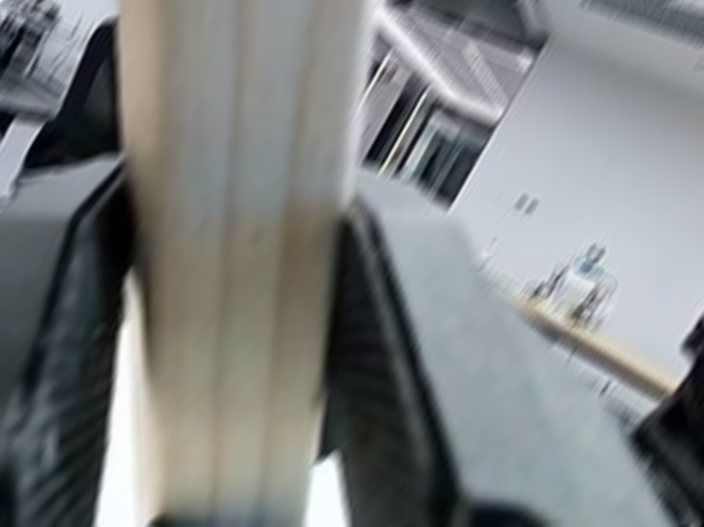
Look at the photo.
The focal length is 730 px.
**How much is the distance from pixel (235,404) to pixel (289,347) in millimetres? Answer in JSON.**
{"value_mm": 11}

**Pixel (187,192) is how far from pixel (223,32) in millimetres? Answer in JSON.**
{"value_mm": 17}

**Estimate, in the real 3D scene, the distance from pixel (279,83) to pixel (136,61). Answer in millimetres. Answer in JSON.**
{"value_mm": 15}

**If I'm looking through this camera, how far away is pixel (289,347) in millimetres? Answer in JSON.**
{"value_mm": 88}

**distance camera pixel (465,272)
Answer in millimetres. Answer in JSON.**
{"value_mm": 73}

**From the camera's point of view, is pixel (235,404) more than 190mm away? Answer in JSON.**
{"value": false}

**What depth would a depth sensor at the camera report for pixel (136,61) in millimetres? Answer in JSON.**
{"value_mm": 69}

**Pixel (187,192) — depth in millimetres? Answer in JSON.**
{"value_mm": 74}

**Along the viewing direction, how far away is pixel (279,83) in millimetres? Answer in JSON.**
{"value_mm": 70}

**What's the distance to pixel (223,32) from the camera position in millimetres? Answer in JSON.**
{"value_mm": 67}

